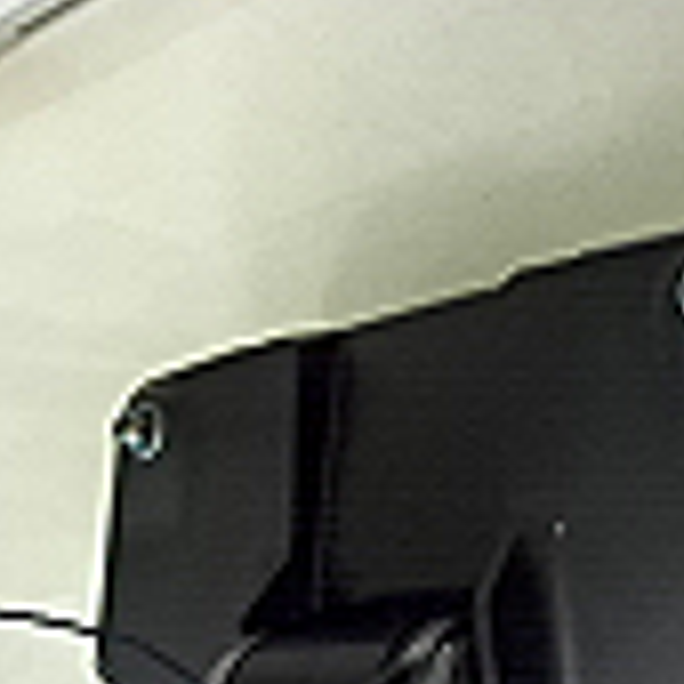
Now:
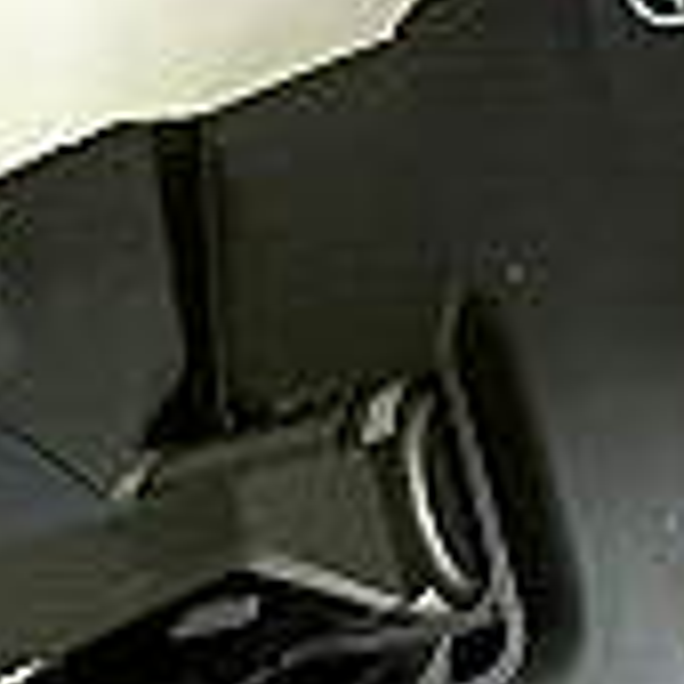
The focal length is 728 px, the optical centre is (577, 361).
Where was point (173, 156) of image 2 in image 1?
[312, 366]
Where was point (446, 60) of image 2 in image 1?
[528, 331]
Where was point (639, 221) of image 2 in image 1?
[672, 501]
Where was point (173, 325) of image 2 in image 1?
[288, 516]
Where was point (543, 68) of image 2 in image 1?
[606, 350]
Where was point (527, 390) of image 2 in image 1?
[555, 641]
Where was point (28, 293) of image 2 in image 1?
[190, 467]
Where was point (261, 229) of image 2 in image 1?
[372, 436]
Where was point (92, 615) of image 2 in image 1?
out of view
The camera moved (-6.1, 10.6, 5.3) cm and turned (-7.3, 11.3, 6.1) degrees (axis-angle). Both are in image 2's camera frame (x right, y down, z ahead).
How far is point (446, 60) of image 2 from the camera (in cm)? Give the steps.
In image 1: (528, 331)
Lens distortion: small
Without the rotation = (528, 331) rotated by (7.3, -11.3, -6.1) degrees = (370, 248)
Parallax in y = 248 - 60 = 188 px
Pixels from centre = 248 - 361 = -113 px
Depth = (focal length * move down - pixels from centre * move ahead) / parallax = (728 * 10.6 - (-113) * 5.3) / 188 = (7716.8 - (-598.9)) / 188 = 8315.7 / 188 = 44.2 cm
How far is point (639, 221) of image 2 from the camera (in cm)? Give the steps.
In image 1: (672, 501)
Lens distortion: small
Without the rotation = (672, 501) rotated by (7.3, -11.3, -6.1) degrees = (537, 403)
Parallax in y = 403 - 221 = 182 px
Pixels from centre = 403 - 361 = 42 px
Depth = (focal length * move down - pixels from centre * move ahead) / parallax = (728 * 10.6 - 42 * 5.3) / 182 = (7716.8 - 222.6) / 182 = 7494.2 / 182 = 41.2 cm
